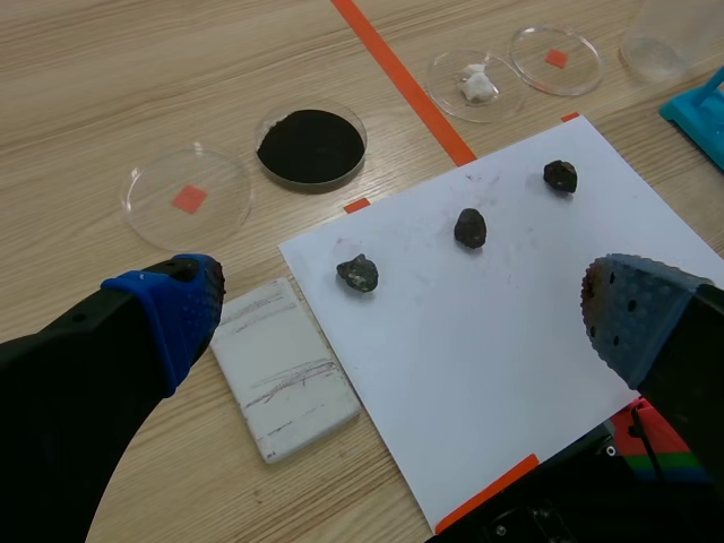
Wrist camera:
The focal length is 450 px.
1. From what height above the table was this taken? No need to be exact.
The camera is at 283 mm.
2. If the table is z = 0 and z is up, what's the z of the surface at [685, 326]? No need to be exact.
Its height is 211 mm.
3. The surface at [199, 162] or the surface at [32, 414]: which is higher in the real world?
It's the surface at [32, 414].
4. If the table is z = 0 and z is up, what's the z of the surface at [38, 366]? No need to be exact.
Its height is 218 mm.
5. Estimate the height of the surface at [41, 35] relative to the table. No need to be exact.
Its height is 0 mm.
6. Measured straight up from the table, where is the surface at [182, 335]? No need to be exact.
It's 187 mm up.
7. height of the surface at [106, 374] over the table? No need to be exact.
Its height is 204 mm.
